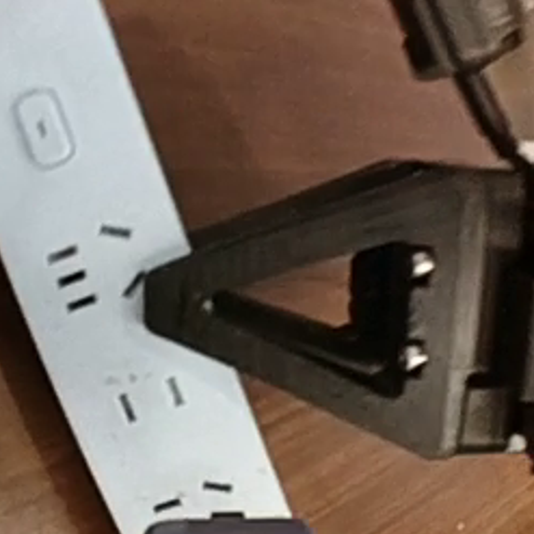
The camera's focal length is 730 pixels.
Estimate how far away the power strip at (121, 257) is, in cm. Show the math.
True size ≈ 4.5 cm
Endpoints: (17, 296), (185, 234)
Size in the image = √((185 - 17)² + (296 - 234)²) = 179 px
Depth = focal length · true size / size in the image = 730 · 4.5 / 179 = 18.4 cm
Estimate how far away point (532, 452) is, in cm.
15.1
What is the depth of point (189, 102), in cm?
24.4
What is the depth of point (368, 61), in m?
0.319
